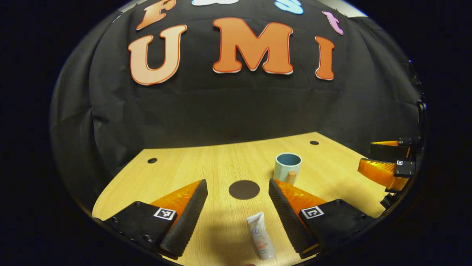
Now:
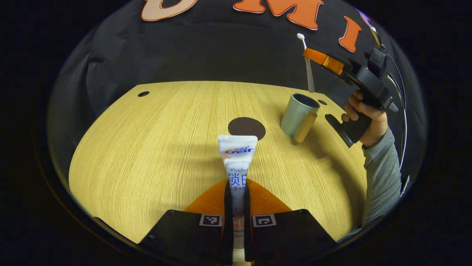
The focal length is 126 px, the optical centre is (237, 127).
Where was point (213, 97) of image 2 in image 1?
[213, 165]
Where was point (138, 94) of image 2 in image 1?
[148, 160]
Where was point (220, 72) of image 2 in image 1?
[216, 136]
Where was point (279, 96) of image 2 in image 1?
[271, 151]
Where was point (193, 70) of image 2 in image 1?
[192, 136]
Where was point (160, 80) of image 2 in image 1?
[163, 146]
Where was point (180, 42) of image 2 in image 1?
[175, 111]
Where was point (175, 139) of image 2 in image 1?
hidden
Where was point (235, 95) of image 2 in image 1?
[234, 159]
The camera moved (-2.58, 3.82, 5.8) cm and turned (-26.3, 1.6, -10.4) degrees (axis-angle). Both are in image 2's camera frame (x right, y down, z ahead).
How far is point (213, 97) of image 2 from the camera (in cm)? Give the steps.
Same point in image 1: (213, 165)
Lens distortion: too large to triangulate
Depth ~ 43.2 cm
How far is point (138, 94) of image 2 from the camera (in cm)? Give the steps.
Same point in image 1: (148, 160)
Lens distortion: too large to triangulate
Depth ~ 42.0 cm
